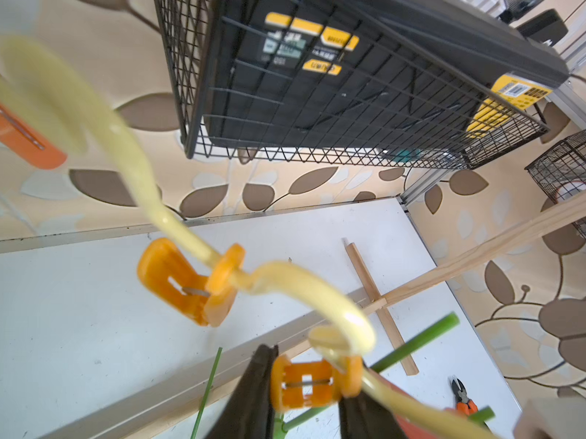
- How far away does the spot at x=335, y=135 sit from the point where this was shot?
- 0.154 m.
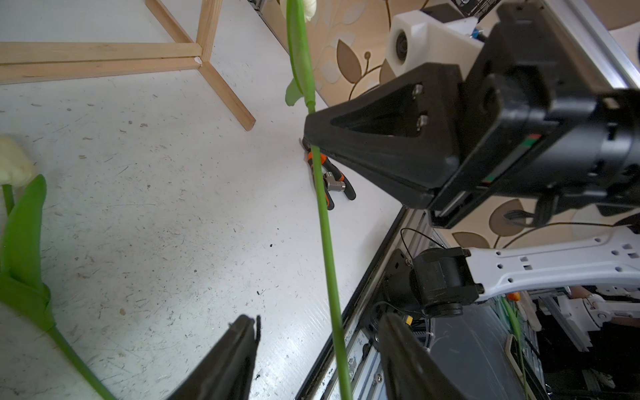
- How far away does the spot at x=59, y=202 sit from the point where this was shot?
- 0.220 m.
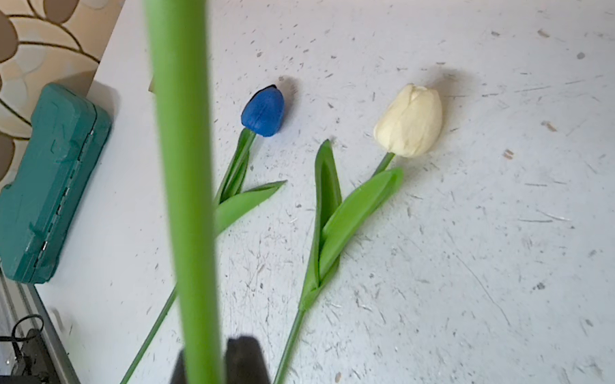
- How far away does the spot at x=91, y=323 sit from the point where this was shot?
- 0.513 m.
